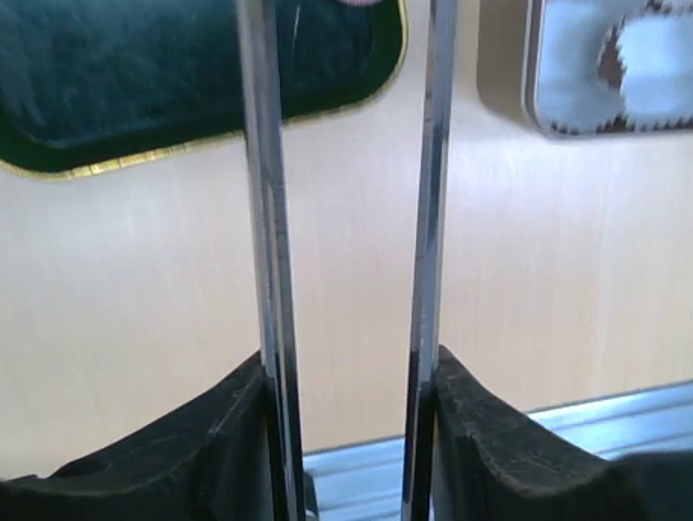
is pixel column 369, row 424 closer than 20 centimeters to the camera
Return JSON.
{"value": false}
Tell me the distance from the viewpoint to pixel column 147, row 246. In cm, please. Return JSON.
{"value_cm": 29.0}
Pixel column 186, row 277: how much farther than pixel column 76, row 94, in cm? Return JSON.
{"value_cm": 4.0}
